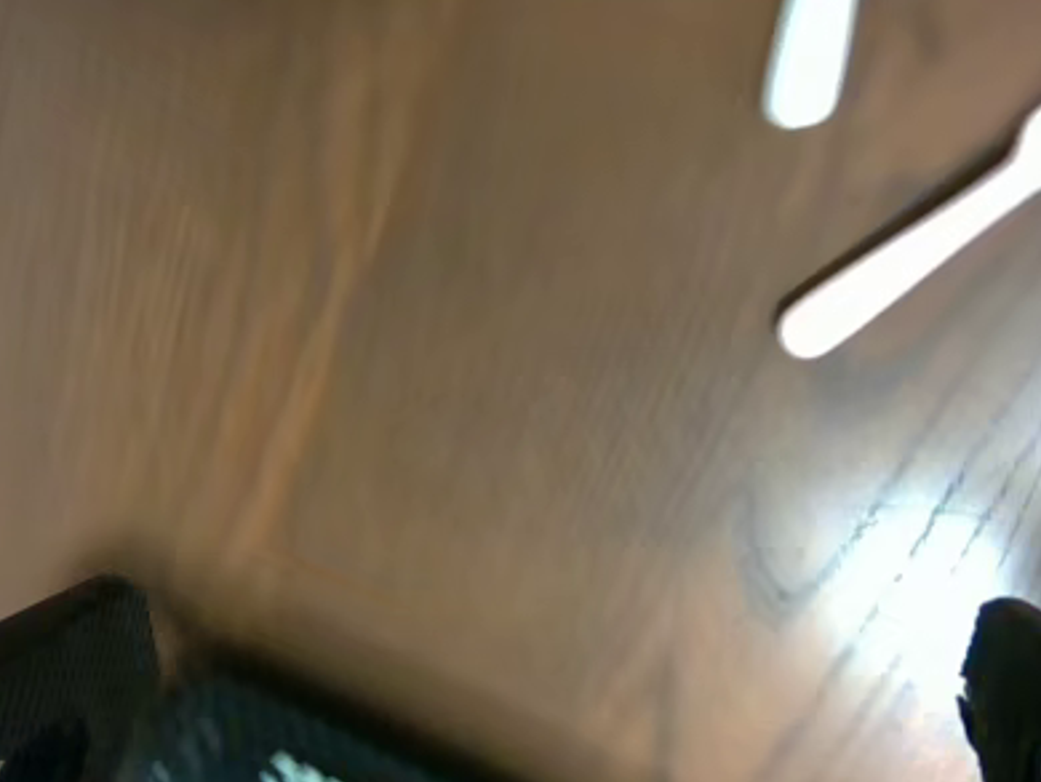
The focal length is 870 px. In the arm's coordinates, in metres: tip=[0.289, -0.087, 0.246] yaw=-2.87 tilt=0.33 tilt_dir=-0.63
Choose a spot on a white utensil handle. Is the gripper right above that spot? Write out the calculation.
White utensil handle: at (818, 14)
Spot straight below the gripper: (690, 319)
Offset right in the picture: about 0.043 m
Offset up in the picture: about 0.114 m
Picture right, in the arm's axes = (cos(yaw), sin(yaw)) = (cos(-2.87), sin(-2.87)) = (-0.963, -0.268)
Picture up, in the arm's axes = (-sin(yaw), cos(yaw)) = (0.268, -0.963)
Move = offset right * picture right + offset up * picture up = 0.043 * (-0.963, -0.268) + 0.114 * (0.268, -0.963) = (-0.011, -0.121) m
Target = tip + move = (0.289, -0.087) + (-0.011, -0.121) = (0.278, -0.208) m
Length of the move = sqrt((-0.011)^2 + (-0.121)^2) = 0.121 m
Lined up (within 0.02 m)? 0.121 >= 0.02, so no
